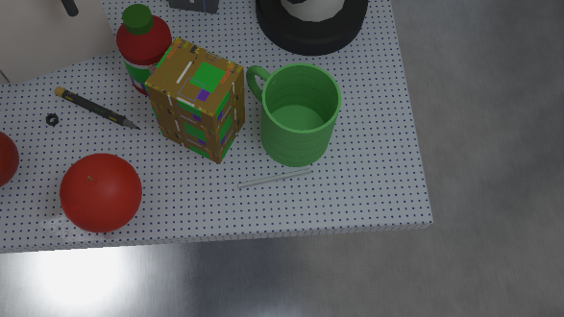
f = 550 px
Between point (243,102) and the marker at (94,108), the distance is 7 inches.
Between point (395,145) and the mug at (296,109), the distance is 5 inches.
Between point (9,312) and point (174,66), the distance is 46 inches.
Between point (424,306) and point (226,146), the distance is 41 inches.
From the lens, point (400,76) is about 27 inches away.
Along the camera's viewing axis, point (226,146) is 24 inches out.
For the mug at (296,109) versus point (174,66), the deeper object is the mug at (296,109).
